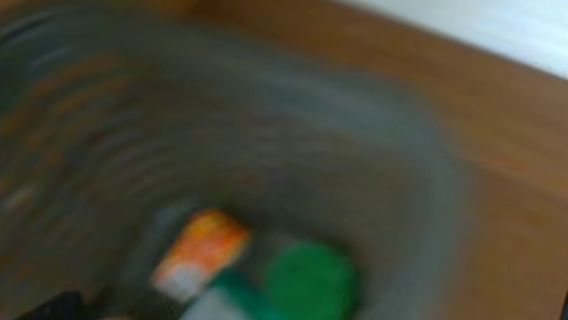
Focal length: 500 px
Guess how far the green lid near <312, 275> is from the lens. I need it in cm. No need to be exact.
About 38 cm

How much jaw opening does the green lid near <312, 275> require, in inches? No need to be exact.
About 3 in

